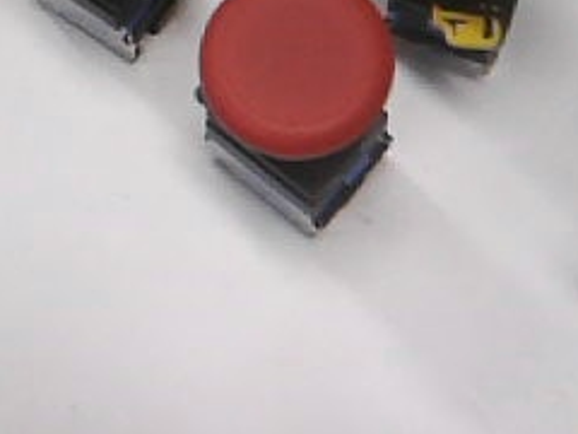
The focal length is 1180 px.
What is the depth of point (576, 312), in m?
0.290
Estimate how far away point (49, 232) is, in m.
0.300
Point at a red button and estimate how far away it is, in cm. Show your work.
Pixel: (295, 47)
Edge pixels: (201, 63), (393, 63)
Size in the image = 393 - 201 = 192 px
True size ≈ 3.8 cm
Distance = focal length * true size / size in the image = 1180 * 3.8 / 192 = 23.4 cm
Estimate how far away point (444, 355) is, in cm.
28.9
